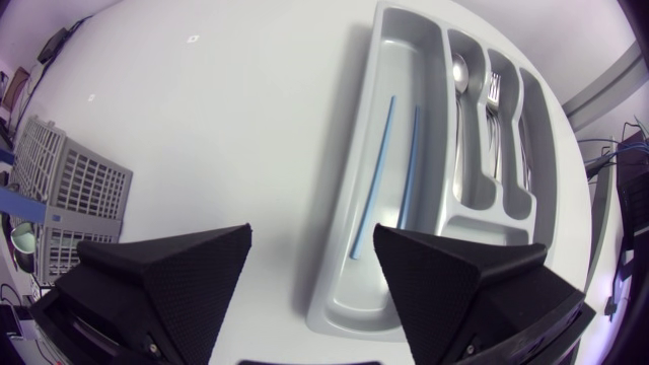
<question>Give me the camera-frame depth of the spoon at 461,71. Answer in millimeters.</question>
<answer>235mm.</answer>
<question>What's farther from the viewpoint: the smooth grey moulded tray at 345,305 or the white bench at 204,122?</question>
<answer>The white bench is deeper.</answer>
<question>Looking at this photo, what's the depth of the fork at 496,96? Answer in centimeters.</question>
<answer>The fork at 496,96 sits about 23.8cm away.</answer>
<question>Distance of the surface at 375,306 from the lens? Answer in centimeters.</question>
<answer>Its depth is about 18.2cm.</answer>
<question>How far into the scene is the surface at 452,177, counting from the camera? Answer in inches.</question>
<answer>It's about 6.6in away.</answer>
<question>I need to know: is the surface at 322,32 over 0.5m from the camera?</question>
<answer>nope</answer>
